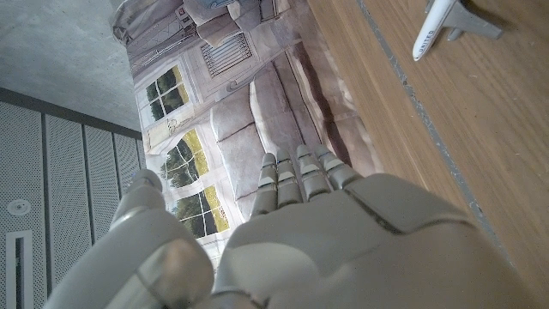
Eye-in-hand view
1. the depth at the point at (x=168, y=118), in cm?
Looks like 78.2 cm.
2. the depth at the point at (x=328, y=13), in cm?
Looks like 52.4 cm.
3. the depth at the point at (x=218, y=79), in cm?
Looks like 74.5 cm.
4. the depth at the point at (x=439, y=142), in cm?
Looks like 27.9 cm.
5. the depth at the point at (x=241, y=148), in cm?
Looks like 60.2 cm.
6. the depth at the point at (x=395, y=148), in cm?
Looks like 42.0 cm.
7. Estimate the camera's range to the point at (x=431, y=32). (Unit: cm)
I'd estimate 20.6 cm.
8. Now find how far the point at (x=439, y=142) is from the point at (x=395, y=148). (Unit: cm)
14.3 cm
